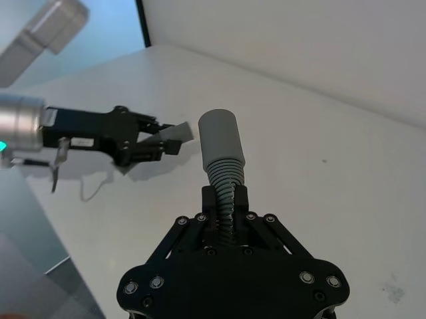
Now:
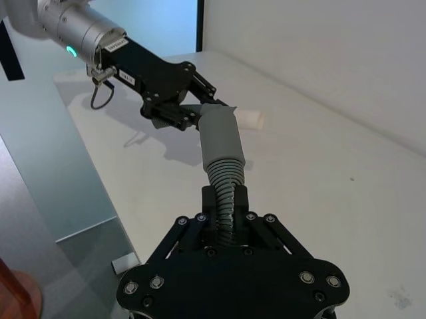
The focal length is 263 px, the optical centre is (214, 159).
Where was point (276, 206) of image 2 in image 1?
hidden
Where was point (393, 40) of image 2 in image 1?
out of view
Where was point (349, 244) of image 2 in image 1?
[331, 238]
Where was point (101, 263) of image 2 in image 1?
hidden
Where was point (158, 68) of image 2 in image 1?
moved
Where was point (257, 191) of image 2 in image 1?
hidden
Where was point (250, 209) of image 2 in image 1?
hidden
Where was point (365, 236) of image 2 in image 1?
[347, 225]
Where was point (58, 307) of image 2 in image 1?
out of view
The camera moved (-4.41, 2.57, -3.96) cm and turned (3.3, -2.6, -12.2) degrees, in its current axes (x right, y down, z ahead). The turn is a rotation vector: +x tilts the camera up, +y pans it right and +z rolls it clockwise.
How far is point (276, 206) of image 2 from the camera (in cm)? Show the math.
Same point in image 1: hidden, so can't triangulate
Estimated depth ≈ 35.4 cm
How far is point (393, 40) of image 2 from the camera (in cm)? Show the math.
Same point in image 1: out of view, so can't triangulate
Estimated depth ≈ 40.5 cm
